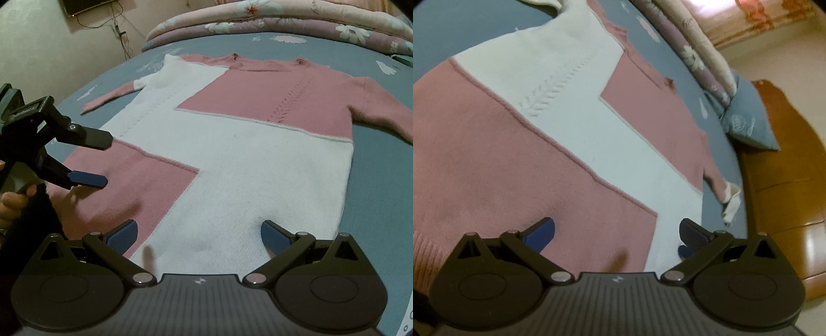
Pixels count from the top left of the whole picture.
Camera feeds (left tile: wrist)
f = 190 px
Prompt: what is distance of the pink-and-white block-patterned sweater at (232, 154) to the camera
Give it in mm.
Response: It's roughly 211mm from the lens.

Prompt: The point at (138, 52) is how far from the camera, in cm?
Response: Maybe 161.7cm.

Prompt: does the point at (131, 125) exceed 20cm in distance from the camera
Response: yes

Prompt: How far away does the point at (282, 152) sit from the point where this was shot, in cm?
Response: Estimated at 19.2cm.

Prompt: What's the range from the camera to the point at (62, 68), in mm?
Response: 1125mm from the camera.

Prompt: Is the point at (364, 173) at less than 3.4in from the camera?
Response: no

